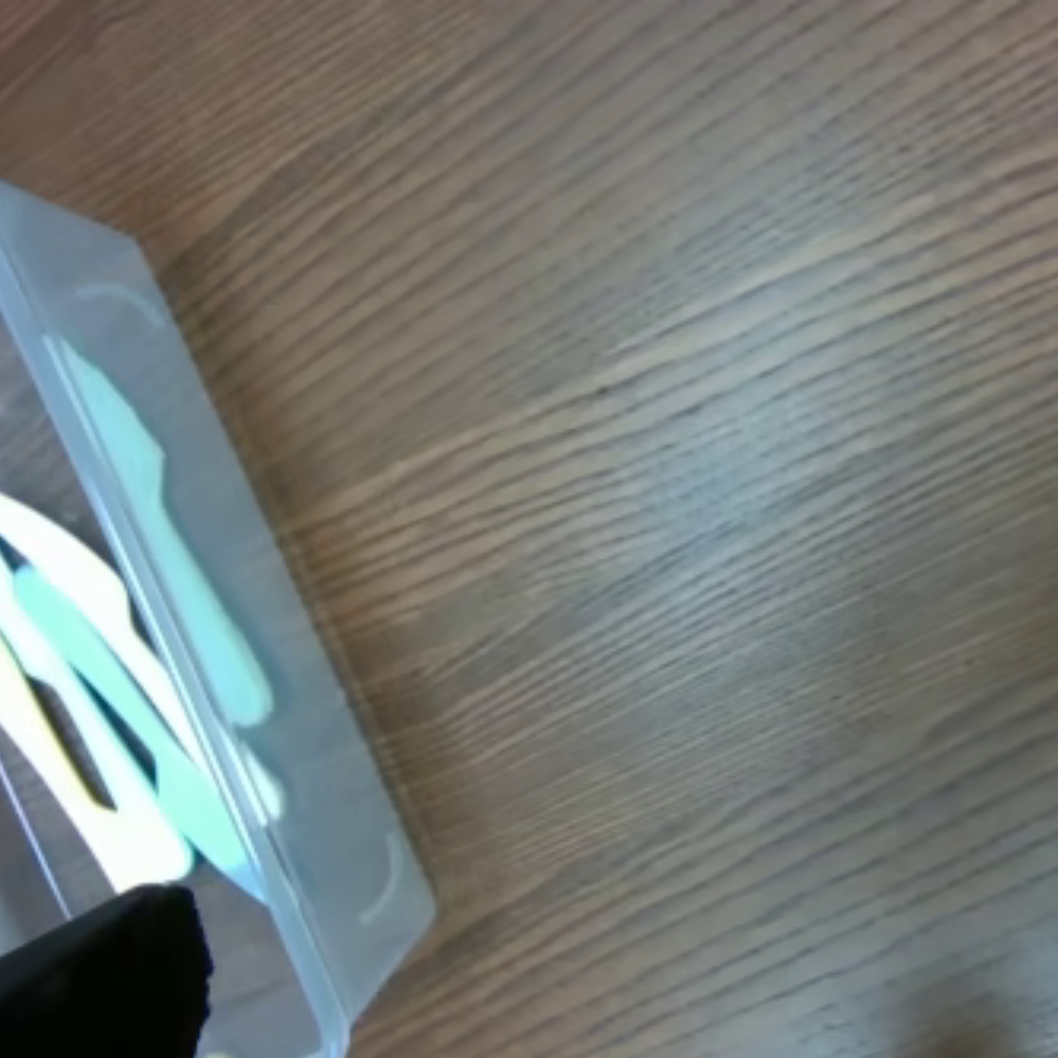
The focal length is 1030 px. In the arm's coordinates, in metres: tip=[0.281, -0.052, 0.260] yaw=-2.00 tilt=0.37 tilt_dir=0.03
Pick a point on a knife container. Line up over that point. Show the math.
Knife container: pixel (319, 808)
Spot straight below the gripper: (811, 593)
Offset right in the image ≈ -0.175 m
Offset up in the image ≈ -0.080 m
Image right, in the arm's axes = (cos(yaw), sin(yaw)) = (cos(-2.00), sin(-2.00)) = (-0.416, -0.909)
Image up, in the arm's axes = (-sin(yaw), cos(yaw)) = (0.909, -0.416)
Move = offset right × image right + offset up × image up = -0.175 × (-0.416, -0.909) + (-0.080) × (0.909, -0.416) = (0.000, 0.192) m
New position = tip + move = (0.281, -0.052) + (0.000, 0.192) = (0.281, 0.140) m
Distance to move = √(0.000² + 0.192²) = 0.192 m
Already lined up (within 0.02 m)? 0.192 ≥ 0.02, so no
